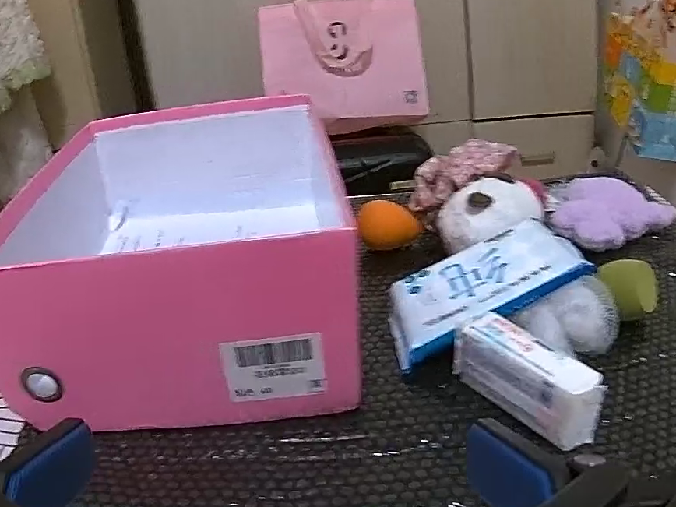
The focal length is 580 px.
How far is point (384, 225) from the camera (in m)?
0.441
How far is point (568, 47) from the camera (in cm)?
115.1
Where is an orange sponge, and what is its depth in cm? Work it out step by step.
Location: (388, 225)
Edge pixels: (390, 200), (390, 251)
Apparent span = 251 − 200 = 51 px
True span ≈ 4.0 cm
Depth = focal length × true span ÷ apparent span = 580 × 4.0 ÷ 51 = 45.5 cm
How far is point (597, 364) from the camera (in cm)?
31.2
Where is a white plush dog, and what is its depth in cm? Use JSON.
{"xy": [489, 205], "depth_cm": 38.1}
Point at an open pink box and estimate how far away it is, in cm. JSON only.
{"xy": [174, 315], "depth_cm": 27.4}
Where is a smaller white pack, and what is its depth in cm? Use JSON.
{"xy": [528, 381], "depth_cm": 26.7}
